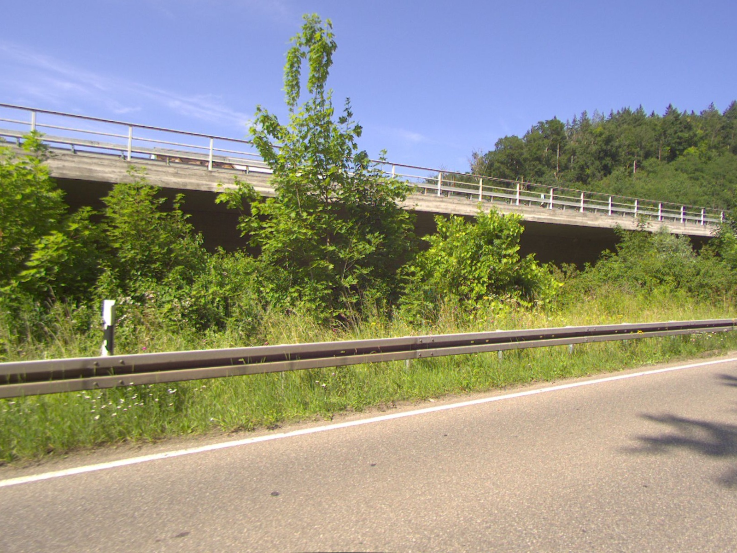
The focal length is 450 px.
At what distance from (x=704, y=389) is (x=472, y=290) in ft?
20.4

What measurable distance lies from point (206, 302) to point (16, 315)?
3.04m

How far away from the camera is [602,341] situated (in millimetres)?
9104

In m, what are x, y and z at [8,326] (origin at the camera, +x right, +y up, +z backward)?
(-5.31, -0.70, -6.43)

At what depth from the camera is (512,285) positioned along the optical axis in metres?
14.2

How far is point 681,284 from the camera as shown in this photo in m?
16.6

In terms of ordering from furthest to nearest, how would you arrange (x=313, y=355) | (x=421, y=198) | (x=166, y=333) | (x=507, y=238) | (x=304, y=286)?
(x=421, y=198) > (x=507, y=238) > (x=304, y=286) > (x=166, y=333) > (x=313, y=355)

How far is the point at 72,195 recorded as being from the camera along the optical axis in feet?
48.3

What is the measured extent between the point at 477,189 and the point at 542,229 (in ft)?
27.9

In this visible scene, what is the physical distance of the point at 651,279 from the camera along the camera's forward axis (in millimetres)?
16476

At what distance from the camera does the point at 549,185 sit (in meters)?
23.0

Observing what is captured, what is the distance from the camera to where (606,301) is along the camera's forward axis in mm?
14709

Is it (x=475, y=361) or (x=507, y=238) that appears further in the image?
(x=507, y=238)

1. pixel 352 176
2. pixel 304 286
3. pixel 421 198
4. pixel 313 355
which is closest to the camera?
pixel 313 355

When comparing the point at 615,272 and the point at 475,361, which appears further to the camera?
the point at 615,272

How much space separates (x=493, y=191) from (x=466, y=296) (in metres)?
11.0

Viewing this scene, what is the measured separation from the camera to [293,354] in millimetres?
5408

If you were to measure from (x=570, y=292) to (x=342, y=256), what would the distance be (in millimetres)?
12081

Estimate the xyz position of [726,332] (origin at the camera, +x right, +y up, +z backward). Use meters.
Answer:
(9.10, -1.39, -11.99)

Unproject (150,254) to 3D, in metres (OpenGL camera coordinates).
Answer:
(-4.36, 0.42, -8.88)

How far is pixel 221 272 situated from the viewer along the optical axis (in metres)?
10.0

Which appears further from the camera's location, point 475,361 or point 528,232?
point 528,232

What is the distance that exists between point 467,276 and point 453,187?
8.42 metres
